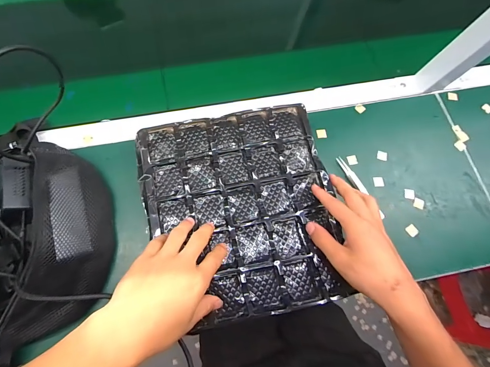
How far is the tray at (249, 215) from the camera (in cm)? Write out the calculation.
Edges: (222, 116), (265, 315)
Physical size: about 28.9 cm
Size in pixels = sqrt((265 - 222)^2 + (315 - 116)^2) = 204 px
Focal length: about 280 px
Depth = focal length * physical size / size in pixels = 280 * 28.9 / 204 = 39.7 cm
